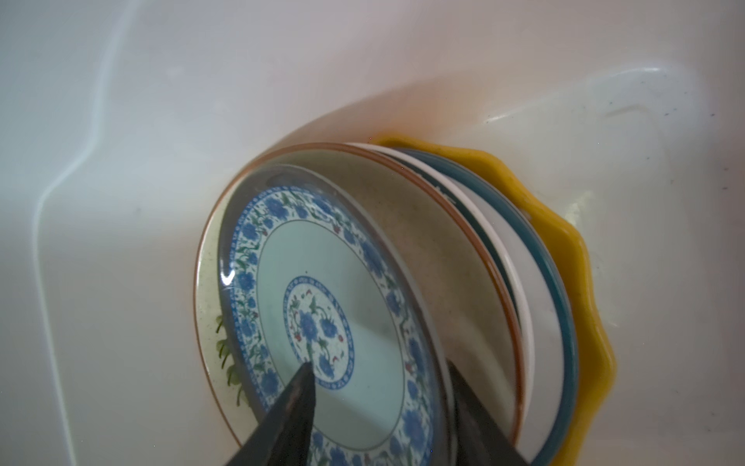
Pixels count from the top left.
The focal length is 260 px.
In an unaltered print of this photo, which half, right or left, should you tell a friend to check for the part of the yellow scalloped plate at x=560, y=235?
right
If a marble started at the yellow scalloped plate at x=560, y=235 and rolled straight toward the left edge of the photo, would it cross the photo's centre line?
yes
